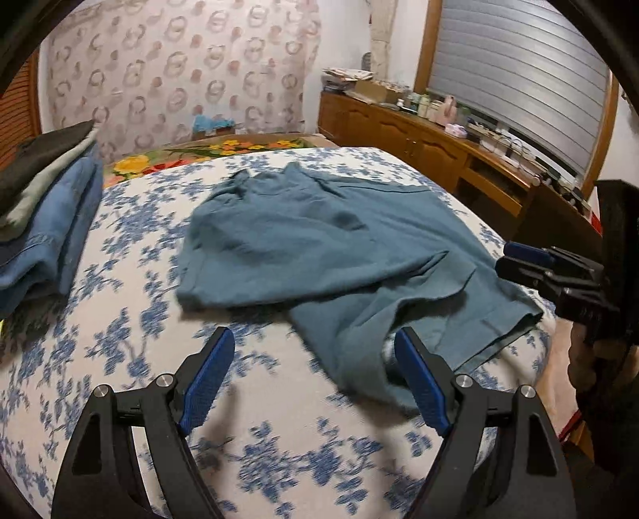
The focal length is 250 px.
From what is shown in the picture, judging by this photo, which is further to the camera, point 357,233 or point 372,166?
point 372,166

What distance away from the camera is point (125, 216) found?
0.224 metres

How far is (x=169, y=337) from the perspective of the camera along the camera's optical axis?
0.469 feet

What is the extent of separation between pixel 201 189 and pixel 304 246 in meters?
0.177

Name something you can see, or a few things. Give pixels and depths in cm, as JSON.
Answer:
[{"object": "blue-flowered bed cover", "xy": [132, 319], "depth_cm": 14.5}]

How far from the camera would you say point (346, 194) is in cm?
29.0

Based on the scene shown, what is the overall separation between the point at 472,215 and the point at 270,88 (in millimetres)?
1911

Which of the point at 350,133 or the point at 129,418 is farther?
the point at 350,133

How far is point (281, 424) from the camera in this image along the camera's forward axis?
0.384 feet

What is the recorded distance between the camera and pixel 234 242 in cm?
18.7

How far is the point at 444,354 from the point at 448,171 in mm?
1310

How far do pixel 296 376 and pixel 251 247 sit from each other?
0.099 m

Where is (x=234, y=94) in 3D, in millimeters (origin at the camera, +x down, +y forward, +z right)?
(-1336, 1483, -597)

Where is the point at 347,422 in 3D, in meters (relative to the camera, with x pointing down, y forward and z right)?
(0.088, 0.122, 0.020)

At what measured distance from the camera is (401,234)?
0.813ft

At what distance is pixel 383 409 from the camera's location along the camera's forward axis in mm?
128

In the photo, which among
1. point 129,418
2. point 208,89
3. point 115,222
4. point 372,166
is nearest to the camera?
point 129,418

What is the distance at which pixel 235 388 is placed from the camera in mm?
128
